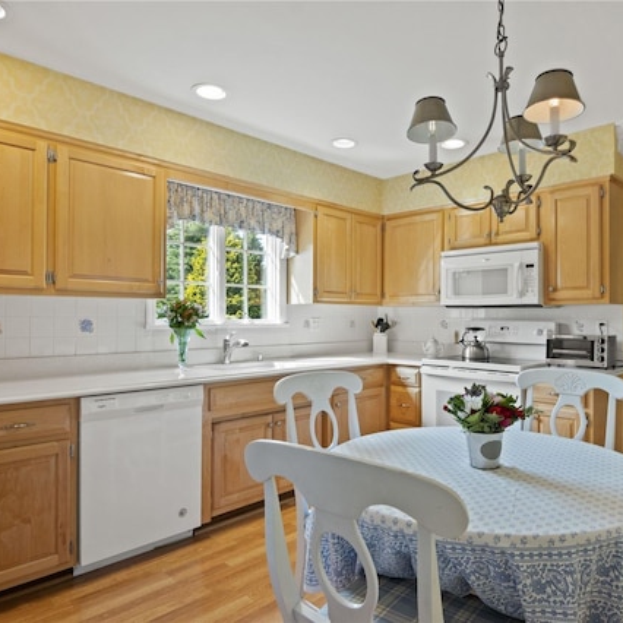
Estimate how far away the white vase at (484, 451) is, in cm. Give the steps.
Edge pixels: (467, 451), (502, 451)
Real span ≈ 11.3 cm
Span in pixels = 502 − 467 = 35 px
Focal length ≈ 500 px
Distance = focal length × real span ÷ span in pixels = 500 × 11.3 ÷ 35 = 161.4 cm
